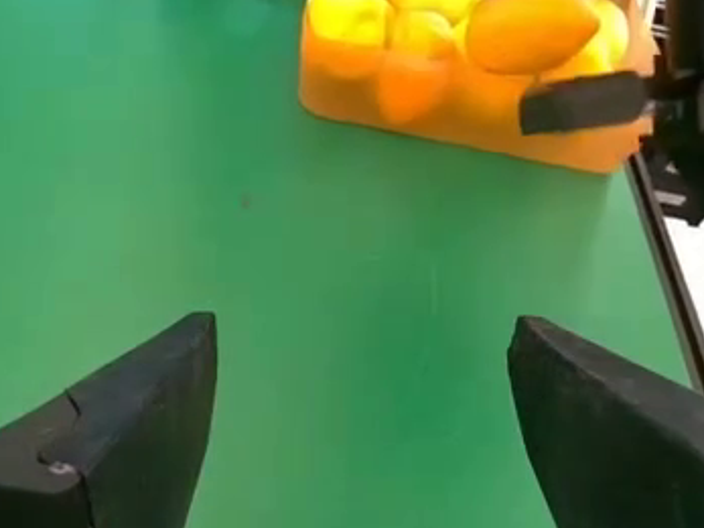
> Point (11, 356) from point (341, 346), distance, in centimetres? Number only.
16.4
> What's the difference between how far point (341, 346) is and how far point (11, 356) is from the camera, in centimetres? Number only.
5.1
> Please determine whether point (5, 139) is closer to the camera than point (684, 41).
No
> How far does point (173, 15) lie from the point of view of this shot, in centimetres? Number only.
49.1
